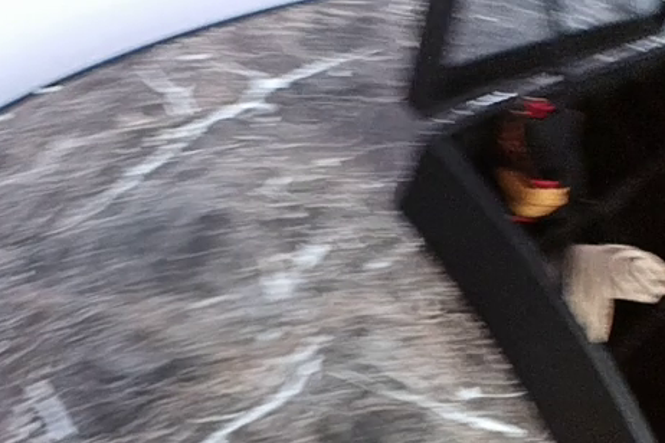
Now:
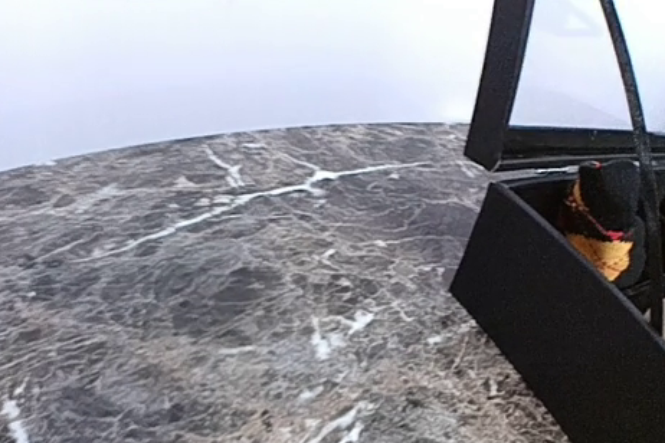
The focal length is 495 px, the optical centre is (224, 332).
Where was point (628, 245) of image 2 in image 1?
[563, 188]
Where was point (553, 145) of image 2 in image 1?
[499, 71]
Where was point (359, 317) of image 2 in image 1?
[316, 250]
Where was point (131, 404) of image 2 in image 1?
[132, 368]
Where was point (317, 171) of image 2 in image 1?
[265, 81]
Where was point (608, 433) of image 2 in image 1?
[529, 357]
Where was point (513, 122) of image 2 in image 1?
[453, 65]
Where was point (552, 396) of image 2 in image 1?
[488, 313]
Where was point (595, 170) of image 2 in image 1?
[533, 120]
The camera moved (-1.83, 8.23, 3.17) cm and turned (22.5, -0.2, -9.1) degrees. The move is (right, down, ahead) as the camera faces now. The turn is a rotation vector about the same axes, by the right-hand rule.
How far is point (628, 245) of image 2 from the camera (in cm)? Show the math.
In image 1: (563, 188)
Lens distortion: too large to triangulate
Depth ≈ 18.7 cm
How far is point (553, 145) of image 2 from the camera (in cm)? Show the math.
In image 1: (499, 71)
Lens distortion: too large to triangulate
Depth ≈ 22.9 cm
